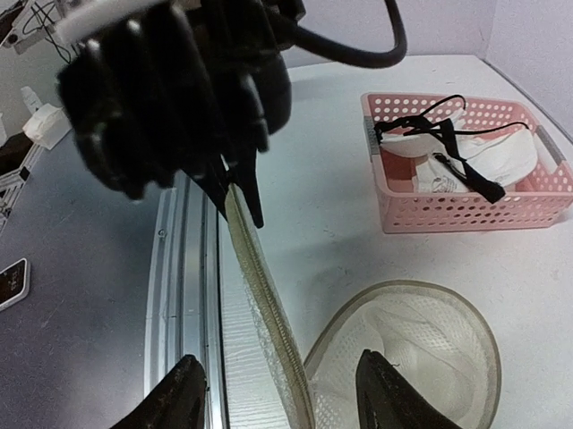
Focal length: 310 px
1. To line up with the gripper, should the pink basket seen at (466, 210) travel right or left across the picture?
Left.
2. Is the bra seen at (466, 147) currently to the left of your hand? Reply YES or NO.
NO.
